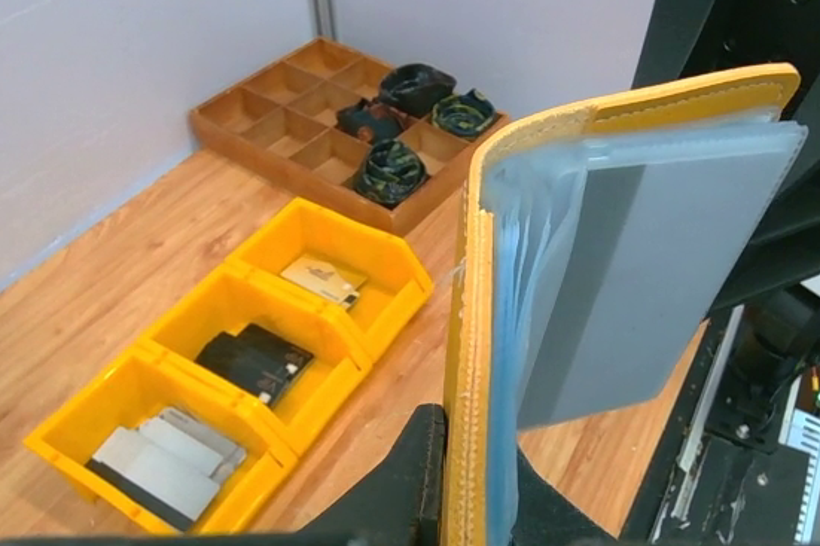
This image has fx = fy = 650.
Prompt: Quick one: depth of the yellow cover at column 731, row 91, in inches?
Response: About 4.7 inches from the camera.

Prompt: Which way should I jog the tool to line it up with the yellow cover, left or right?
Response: Right, as far as I can tell.

